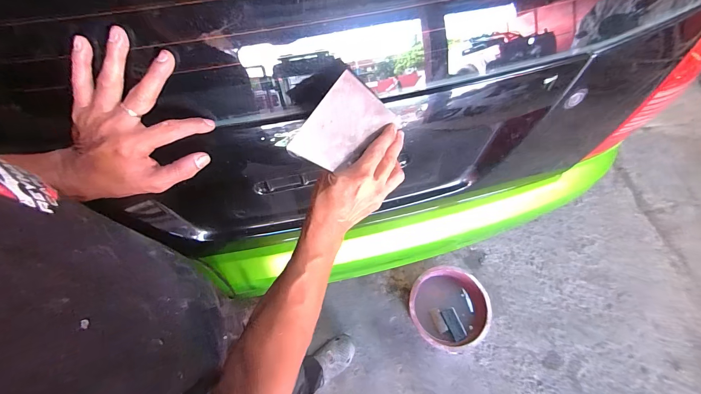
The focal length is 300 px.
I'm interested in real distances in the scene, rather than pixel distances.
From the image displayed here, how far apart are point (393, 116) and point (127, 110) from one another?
0.285 meters

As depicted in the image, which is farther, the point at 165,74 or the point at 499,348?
the point at 499,348

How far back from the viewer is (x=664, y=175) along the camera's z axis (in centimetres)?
161.0

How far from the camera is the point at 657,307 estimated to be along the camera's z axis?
1.354 metres

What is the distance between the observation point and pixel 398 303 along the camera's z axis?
50.99 inches

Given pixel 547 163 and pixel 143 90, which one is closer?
pixel 143 90

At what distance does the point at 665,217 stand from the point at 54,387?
224.7cm

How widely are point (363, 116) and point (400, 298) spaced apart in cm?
111.9

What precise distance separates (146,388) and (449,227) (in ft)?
2.088

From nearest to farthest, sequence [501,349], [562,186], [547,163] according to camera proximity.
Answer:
1. [547,163]
2. [562,186]
3. [501,349]

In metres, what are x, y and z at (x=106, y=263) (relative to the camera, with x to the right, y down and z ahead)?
(-0.212, 0.058, 0.261)

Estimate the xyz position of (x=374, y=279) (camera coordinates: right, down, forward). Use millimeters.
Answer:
(108, 365, 1326)

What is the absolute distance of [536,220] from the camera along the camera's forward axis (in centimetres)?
148.4

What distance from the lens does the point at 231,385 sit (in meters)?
0.305

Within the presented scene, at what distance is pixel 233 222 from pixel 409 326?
0.983 metres

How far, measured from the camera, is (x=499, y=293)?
1.332 m

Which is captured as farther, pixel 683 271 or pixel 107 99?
pixel 683 271

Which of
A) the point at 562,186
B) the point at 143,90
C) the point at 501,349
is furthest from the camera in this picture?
the point at 501,349

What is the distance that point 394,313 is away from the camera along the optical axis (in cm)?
127.8

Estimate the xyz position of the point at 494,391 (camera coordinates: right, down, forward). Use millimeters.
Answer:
(571, 771, 1184)

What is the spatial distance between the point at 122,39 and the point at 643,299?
6.497ft

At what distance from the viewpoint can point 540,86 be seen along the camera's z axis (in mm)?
405

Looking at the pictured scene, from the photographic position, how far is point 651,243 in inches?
58.18
